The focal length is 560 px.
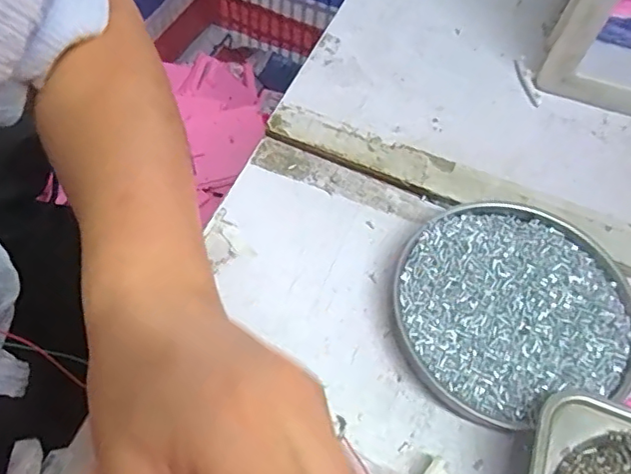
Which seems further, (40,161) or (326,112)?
(40,161)

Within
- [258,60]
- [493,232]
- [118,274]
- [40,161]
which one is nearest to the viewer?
[118,274]

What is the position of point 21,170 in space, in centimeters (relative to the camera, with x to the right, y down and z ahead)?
(-23.5, -5.3, 43.7)

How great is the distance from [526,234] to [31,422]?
0.36m

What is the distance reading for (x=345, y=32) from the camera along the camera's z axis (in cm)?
45.2

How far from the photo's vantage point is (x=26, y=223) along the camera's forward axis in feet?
1.53

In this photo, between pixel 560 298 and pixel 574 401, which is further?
pixel 560 298

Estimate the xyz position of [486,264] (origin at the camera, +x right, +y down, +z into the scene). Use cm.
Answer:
(10.1, 1.6, 34.0)

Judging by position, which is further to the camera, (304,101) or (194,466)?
(304,101)

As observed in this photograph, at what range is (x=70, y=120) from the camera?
0.934ft

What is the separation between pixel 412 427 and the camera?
31.1 cm

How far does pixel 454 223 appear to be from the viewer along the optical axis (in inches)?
13.74

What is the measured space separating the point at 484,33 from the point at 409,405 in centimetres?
31.7

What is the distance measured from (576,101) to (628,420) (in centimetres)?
25.2

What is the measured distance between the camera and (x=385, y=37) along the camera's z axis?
0.46 m

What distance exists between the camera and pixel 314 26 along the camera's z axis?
1.26 metres

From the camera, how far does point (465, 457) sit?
30.5 cm

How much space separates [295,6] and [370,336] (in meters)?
1.08

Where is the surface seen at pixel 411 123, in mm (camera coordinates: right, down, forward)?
(70, -83, 414)

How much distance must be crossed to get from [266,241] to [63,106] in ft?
0.47

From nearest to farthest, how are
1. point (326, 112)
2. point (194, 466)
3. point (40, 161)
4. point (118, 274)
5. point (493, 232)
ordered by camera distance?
point (194, 466) < point (118, 274) < point (493, 232) < point (326, 112) < point (40, 161)

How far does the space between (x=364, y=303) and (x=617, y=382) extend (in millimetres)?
141

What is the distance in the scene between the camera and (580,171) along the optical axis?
0.40 metres
